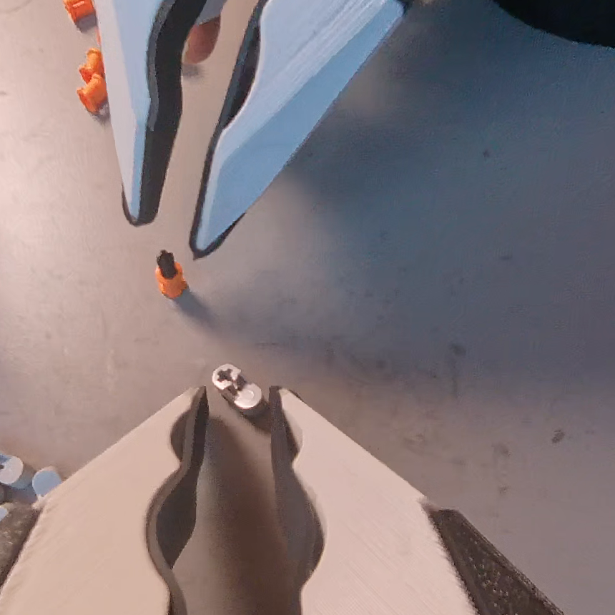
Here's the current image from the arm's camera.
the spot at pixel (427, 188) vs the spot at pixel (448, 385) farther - the spot at pixel (427, 188)
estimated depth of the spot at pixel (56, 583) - 7 cm
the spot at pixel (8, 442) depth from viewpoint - 14 cm
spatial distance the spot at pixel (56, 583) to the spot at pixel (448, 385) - 12 cm
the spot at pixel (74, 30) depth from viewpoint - 21 cm
